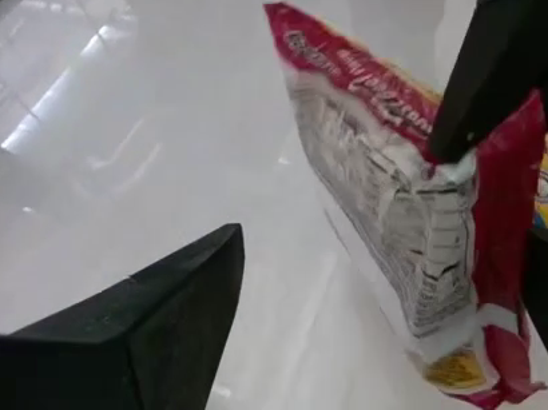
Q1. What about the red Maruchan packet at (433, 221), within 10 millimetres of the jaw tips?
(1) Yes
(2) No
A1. (2)

